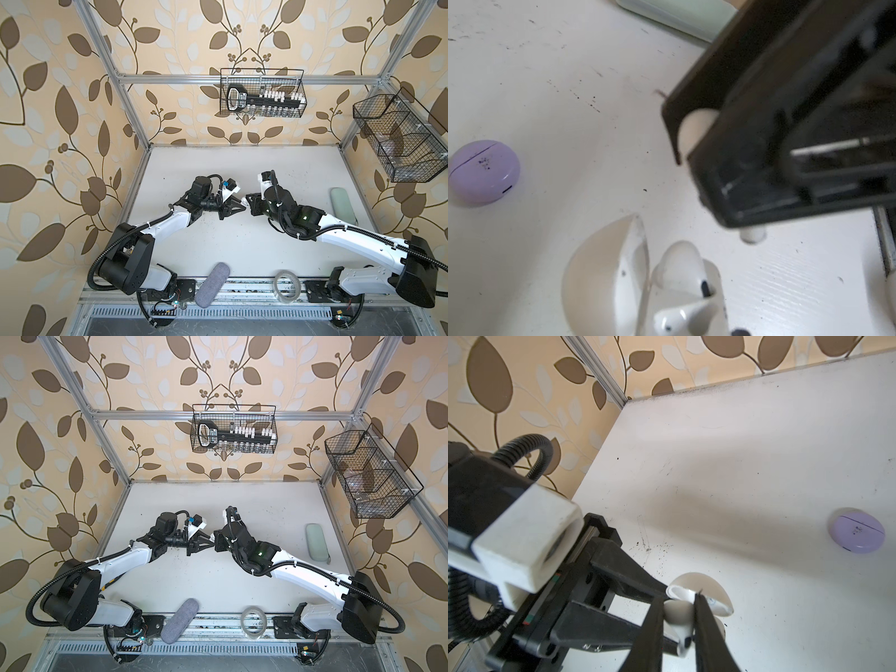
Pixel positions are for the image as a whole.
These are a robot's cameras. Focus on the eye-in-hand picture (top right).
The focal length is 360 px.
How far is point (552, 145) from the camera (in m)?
0.328
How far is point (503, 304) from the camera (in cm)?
23.6
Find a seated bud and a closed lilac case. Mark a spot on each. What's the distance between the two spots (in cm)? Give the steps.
Seated bud: at (678, 270), depth ≈ 9.7 cm
Closed lilac case: at (483, 172), depth ≈ 26.9 cm
Offset in the image plane ≈ 15.1 cm
Depth offset = 26.9 − 9.7 = 17.2 cm
Total distance = √(offset in the image plane² + depth offset²) = √(15.1² + 17.2²) = 22.9 cm
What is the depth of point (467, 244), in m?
0.253
